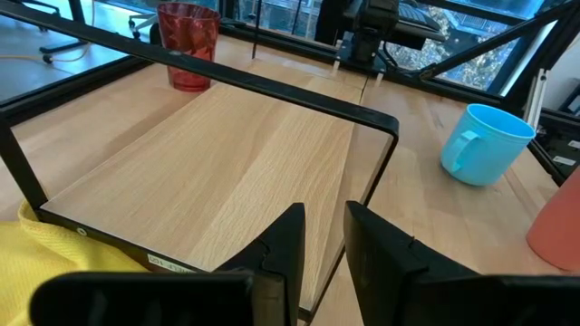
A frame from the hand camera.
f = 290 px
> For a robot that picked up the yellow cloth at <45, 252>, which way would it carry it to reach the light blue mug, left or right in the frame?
right
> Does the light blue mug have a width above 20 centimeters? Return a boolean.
false
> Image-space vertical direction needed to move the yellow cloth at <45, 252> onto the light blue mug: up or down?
up
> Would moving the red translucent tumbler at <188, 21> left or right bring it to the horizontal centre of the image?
right
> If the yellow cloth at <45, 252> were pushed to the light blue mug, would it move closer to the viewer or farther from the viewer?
farther
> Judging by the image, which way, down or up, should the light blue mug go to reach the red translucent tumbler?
up
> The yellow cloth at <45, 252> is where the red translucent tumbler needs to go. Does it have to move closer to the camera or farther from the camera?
closer
